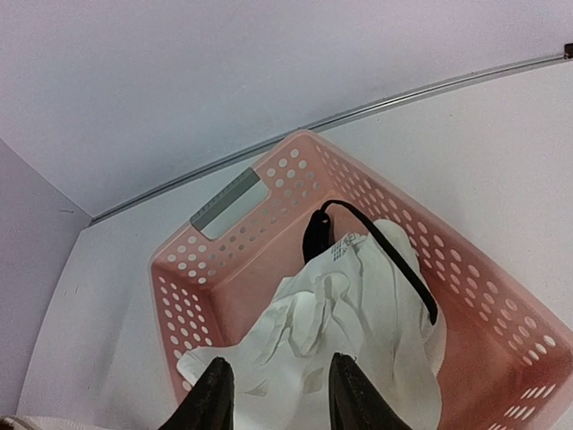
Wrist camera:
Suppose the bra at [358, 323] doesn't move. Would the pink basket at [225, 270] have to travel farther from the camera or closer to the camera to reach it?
closer
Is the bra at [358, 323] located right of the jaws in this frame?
yes
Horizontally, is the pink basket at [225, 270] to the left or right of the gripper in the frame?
left
